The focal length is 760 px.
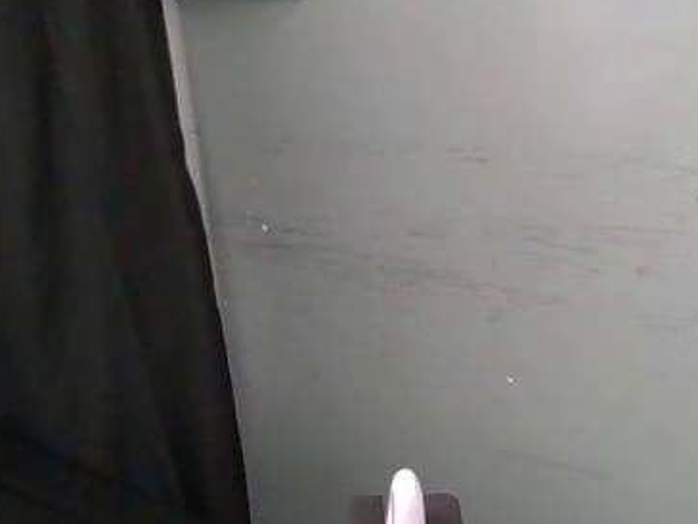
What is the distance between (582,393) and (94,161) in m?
0.62

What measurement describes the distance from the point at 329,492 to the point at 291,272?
315 mm

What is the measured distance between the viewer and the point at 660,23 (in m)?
0.62

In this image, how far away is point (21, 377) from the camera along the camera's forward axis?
3.116 feet

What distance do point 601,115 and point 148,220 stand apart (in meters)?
0.56

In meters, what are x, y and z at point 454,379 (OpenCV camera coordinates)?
(0.118, 0.132, 0.852)

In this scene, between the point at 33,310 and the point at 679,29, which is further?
the point at 33,310

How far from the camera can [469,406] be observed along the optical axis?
85.1cm

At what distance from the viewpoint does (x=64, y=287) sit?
3.101 feet

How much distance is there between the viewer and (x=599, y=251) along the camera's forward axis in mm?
709

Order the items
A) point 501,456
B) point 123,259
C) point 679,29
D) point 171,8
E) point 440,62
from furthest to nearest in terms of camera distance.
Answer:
point 123,259 → point 171,8 → point 501,456 → point 440,62 → point 679,29

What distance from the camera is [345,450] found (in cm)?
98.7

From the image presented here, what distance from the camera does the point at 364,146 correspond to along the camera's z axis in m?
0.82

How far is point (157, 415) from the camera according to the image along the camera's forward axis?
1034 millimetres

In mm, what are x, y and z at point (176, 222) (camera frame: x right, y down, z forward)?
(-218, -50, 956)

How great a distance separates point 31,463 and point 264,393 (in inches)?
12.88

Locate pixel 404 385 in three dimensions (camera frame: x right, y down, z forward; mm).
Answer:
(66, 145, 895)

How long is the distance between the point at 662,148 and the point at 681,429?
0.890 feet

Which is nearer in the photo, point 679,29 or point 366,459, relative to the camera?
point 679,29

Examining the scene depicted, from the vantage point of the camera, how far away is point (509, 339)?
794 millimetres

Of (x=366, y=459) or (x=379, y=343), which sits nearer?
(x=379, y=343)

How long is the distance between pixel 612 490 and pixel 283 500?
19.34 inches

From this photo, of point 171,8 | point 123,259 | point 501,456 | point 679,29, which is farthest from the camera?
point 123,259
